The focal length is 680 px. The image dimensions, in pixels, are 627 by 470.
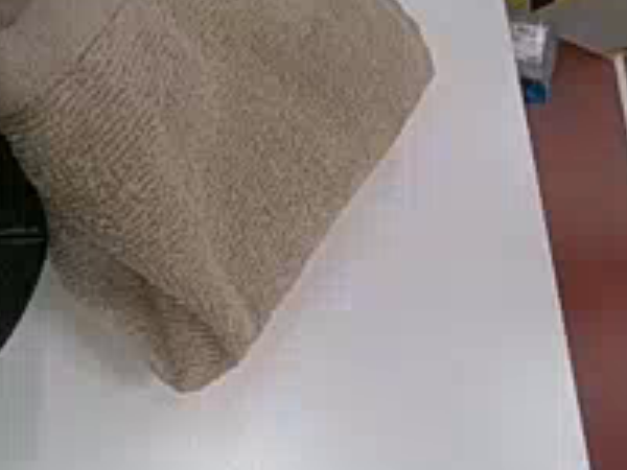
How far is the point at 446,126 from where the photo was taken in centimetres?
37.3

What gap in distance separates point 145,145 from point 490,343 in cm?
24.3

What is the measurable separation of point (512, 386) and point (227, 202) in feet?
0.75

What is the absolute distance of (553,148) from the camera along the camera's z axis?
2.38 m

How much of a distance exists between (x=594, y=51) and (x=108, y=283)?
2842 mm

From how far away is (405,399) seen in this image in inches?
12.22

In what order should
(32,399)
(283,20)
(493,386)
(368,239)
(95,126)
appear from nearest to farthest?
(95,126) < (32,399) < (283,20) < (368,239) < (493,386)

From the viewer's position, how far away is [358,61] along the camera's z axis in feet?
0.83

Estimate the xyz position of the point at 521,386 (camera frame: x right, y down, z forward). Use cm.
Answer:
(11.3, 8.3, 37.8)

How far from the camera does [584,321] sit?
2.29 metres

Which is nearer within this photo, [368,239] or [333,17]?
[333,17]

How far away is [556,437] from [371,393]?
0.503ft

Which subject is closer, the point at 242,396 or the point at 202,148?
the point at 202,148

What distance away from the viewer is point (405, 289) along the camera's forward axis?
325 millimetres

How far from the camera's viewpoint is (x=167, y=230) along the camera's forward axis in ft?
0.61

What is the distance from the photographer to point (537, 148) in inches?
90.38

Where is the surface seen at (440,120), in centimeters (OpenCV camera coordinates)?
(6.8, -6.2, 37.1)

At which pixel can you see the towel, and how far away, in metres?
[224,92], 0.214 metres
